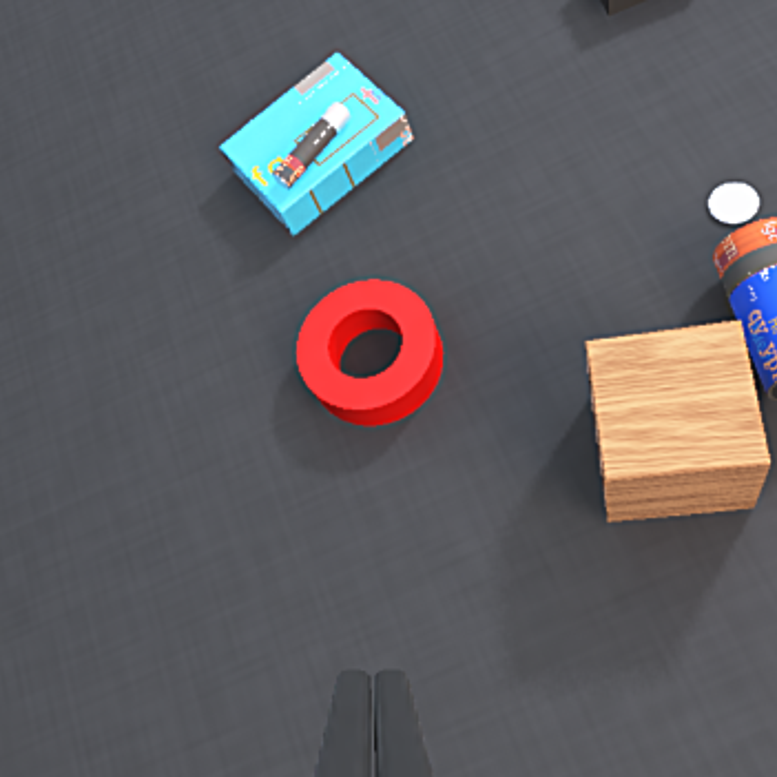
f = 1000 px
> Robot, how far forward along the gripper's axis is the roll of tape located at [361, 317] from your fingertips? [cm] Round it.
31
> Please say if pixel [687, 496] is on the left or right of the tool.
right
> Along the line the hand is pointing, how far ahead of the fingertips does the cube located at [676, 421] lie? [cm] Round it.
21
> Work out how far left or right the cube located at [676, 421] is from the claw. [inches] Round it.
right by 4
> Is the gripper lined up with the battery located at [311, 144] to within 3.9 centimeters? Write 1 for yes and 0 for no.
0
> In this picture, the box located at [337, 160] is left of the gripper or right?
left
